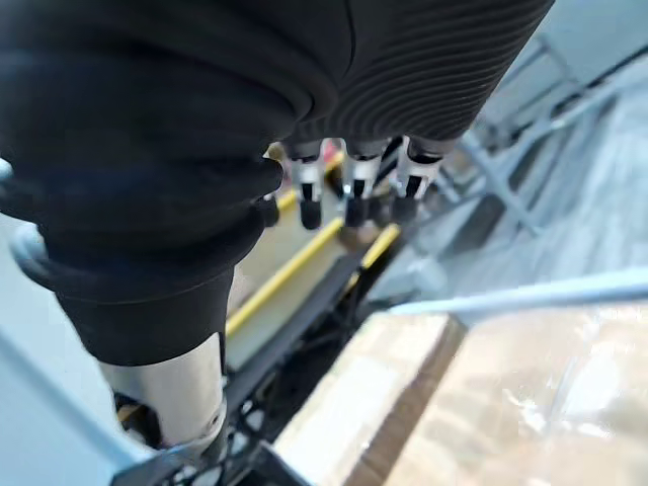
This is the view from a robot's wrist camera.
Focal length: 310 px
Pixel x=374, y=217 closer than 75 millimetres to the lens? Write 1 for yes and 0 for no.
0
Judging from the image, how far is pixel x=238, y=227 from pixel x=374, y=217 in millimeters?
92 millimetres
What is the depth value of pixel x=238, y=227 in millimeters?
68 millimetres
